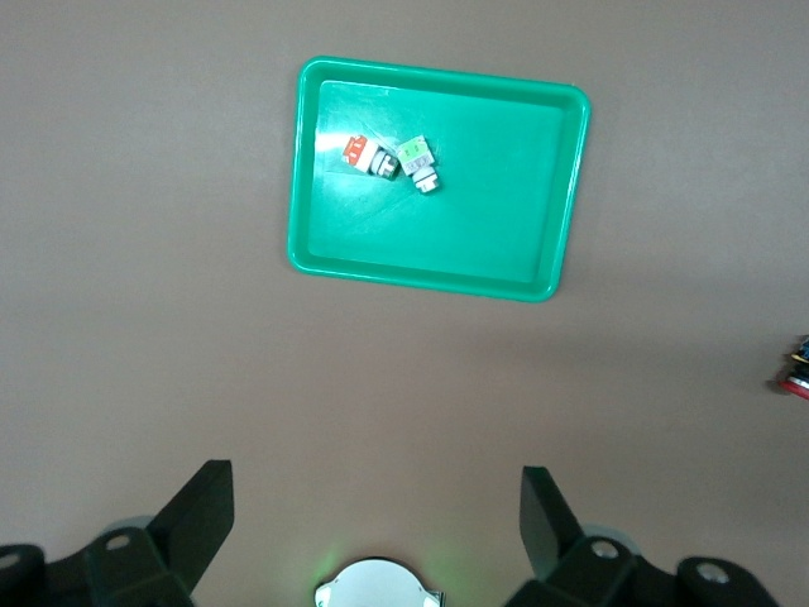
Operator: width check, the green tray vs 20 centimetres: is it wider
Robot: Yes.
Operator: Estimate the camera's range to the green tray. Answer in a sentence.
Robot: The depth is 61.5 centimetres.
